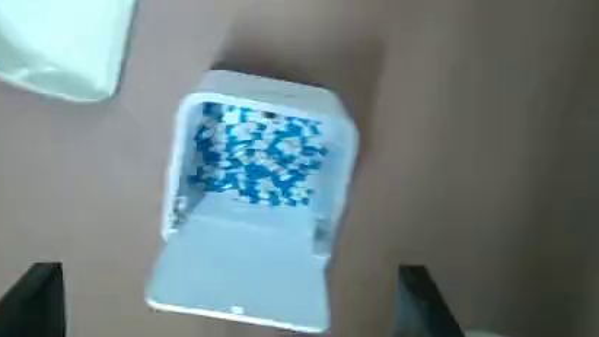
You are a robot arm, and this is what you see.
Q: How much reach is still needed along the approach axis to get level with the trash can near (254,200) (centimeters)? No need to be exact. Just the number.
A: 43
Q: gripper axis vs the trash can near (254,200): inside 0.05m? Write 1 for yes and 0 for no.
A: 0
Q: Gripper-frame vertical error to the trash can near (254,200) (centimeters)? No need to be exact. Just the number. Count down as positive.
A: 12
